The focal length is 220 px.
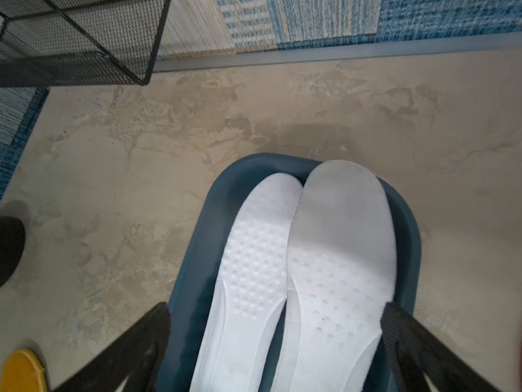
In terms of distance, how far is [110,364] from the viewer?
68 millimetres

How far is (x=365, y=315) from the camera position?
136mm

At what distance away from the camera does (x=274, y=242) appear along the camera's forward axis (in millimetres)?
189

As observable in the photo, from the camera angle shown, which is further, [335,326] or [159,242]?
[159,242]

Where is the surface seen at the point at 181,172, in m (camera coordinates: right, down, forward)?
(-0.103, -0.029, 0.298)

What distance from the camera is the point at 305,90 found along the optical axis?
0.882ft

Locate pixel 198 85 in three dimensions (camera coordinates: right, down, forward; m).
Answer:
(-0.091, -0.152, 0.330)

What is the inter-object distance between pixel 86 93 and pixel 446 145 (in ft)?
1.790

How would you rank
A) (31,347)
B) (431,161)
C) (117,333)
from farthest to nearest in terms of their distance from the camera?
1. (31,347)
2. (117,333)
3. (431,161)

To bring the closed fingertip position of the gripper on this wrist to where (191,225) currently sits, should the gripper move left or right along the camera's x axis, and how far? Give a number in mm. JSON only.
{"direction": "left", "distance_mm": 91}

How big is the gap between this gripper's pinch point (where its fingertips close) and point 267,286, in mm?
89

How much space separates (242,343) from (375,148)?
0.216 meters

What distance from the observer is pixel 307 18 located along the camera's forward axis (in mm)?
272

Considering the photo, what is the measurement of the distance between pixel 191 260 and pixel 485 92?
12.52 inches

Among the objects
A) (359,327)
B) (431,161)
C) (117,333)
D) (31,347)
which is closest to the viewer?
(359,327)

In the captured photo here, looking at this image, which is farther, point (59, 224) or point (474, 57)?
point (59, 224)

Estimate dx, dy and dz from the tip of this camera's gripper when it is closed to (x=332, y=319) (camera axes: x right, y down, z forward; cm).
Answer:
(3.9, 2.5, 4.5)

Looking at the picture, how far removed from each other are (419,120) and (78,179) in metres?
0.468

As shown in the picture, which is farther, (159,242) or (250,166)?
(159,242)

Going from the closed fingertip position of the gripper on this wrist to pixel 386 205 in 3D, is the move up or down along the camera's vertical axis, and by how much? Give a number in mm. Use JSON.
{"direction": "up", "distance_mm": 43}

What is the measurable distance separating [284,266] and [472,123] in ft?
0.731

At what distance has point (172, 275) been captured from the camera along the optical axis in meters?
0.264

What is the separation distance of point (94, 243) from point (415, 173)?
15.72 inches

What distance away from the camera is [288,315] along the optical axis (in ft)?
0.493

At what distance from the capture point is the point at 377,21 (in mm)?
252

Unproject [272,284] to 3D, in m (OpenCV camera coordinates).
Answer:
(0.010, 0.068, 0.181)

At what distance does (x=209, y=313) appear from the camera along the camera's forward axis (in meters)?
0.204
